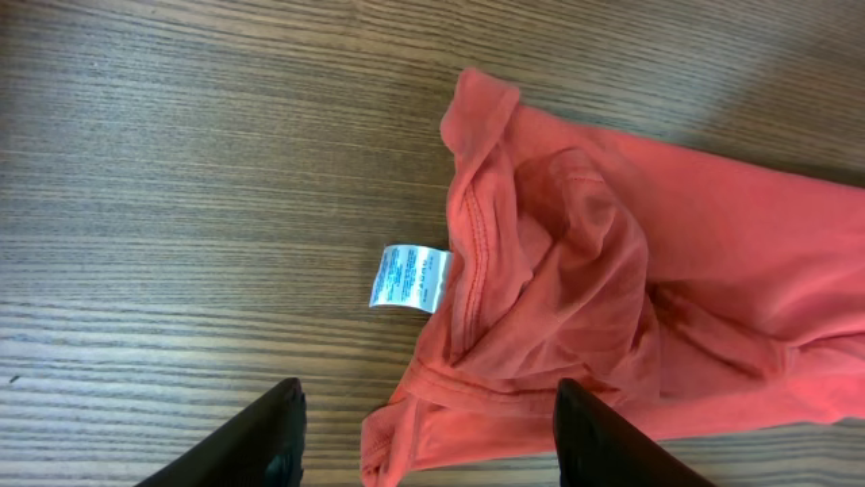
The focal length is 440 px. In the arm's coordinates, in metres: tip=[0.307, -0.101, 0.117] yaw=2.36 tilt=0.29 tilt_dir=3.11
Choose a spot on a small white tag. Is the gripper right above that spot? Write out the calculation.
Small white tag: pixel (415, 265)
Spot straight below the gripper: (375, 246)
Gap right in the picture ≈ 0.020 m
Gap up in the picture ≈ -0.009 m
Picture right, in the arm's axes = (cos(yaw), sin(yaw)) = (cos(2.36), sin(2.36)) = (-0.710, 0.704)
Picture up, in the arm's axes = (-sin(yaw), cos(yaw)) = (-0.704, -0.710)
Move = gap right × picture right + gap up × picture up = 0.020 × (-0.710, 0.704) + (-0.009) × (-0.704, -0.710) = (-0.008, 0.020) m
Target = tip + move = (0.307, -0.101) + (-0.008, 0.020) = (0.299, -0.081) m
Distance to move = √((-0.008)² + 0.020²) = 0.022 m
Lined up (within 0.02 m)? 0.022 ≥ 0.02, so no
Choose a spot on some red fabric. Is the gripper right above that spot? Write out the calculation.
Red fabric: pixel (656, 279)
Spot straight below the gripper: (375, 246)
Gap right in the picture ≈ 0.153 m
Gap up in the picture ≈ -0.023 m
Picture right, in the arm's axes = (cos(yaw), sin(yaw)) = (cos(2.36), sin(2.36)) = (-0.710, 0.704)
Picture up, in the arm's axes = (-sin(yaw), cos(yaw)) = (-0.704, -0.710)
Move = gap right × picture right + gap up × picture up = 0.153 × (-0.710, 0.704) + (-0.023) × (-0.704, -0.710) = (-0.092, 0.124) m
Target = tip + move = (0.307, -0.101) + (-0.092, 0.124) = (0.215, 0.023) m
Distance to move = √((-0.092)² + 0.124²) = 0.154 m
Lined up (within 0.02 m)? 0.154 ≥ 0.02, so no
